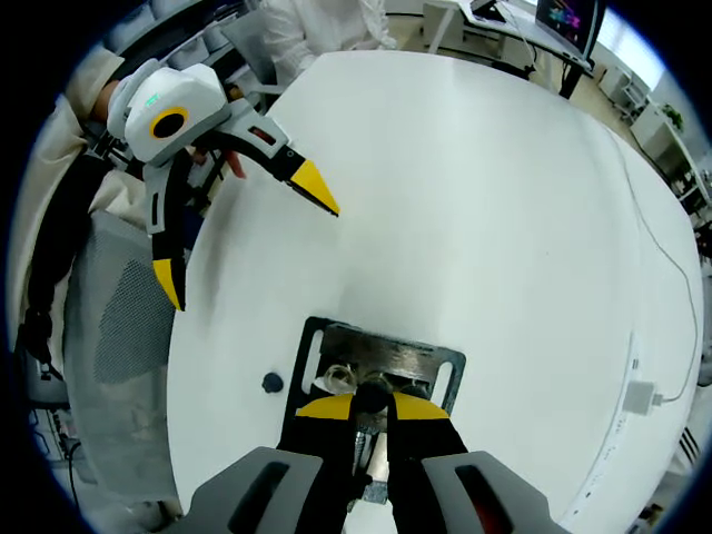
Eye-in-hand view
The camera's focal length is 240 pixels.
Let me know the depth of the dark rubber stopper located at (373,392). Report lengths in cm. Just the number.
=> 11.8
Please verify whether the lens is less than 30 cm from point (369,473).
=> Yes.
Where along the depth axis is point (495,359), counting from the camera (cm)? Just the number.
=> 17.2
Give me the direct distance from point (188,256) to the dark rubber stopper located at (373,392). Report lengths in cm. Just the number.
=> 27.9
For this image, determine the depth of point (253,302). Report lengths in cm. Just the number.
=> 20.9
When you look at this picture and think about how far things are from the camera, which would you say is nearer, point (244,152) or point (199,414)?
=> point (244,152)
